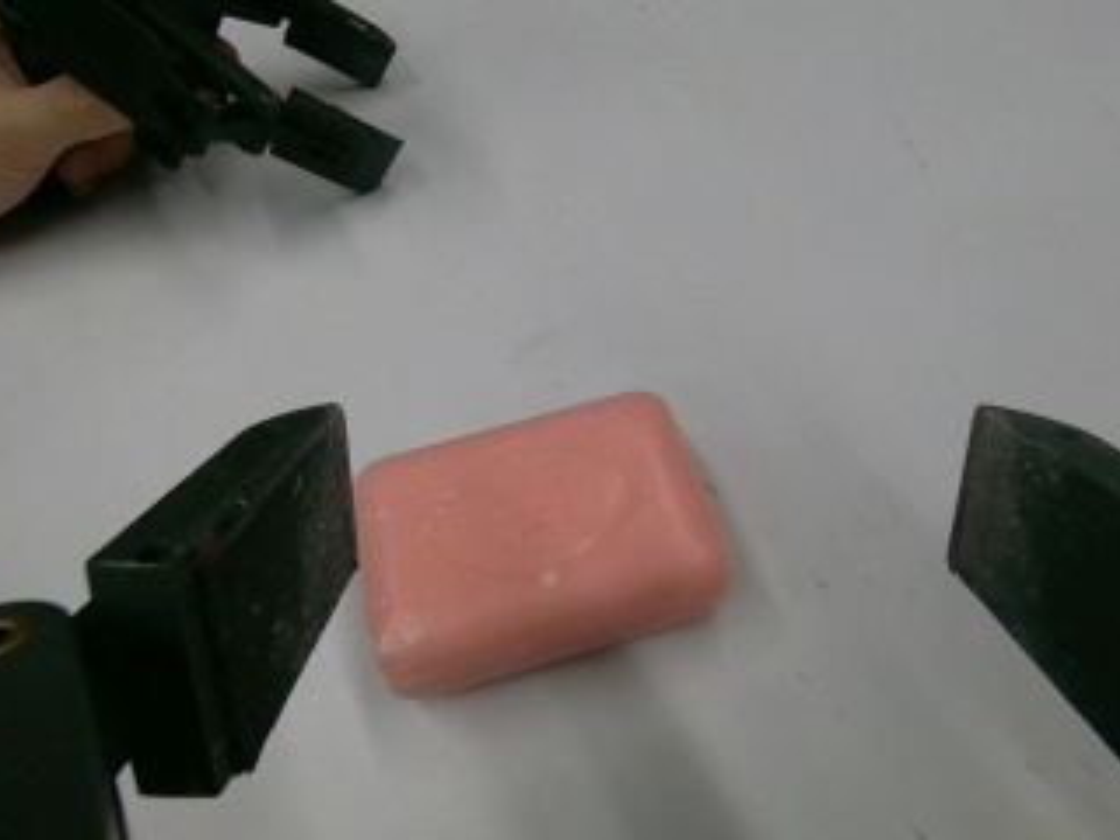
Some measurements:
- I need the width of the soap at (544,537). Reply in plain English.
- Edge to edge, the soap at (544,537) spans 5.3 cm.
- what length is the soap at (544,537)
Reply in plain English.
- The estimate for the length of the soap at (544,537) is 7.5 cm.
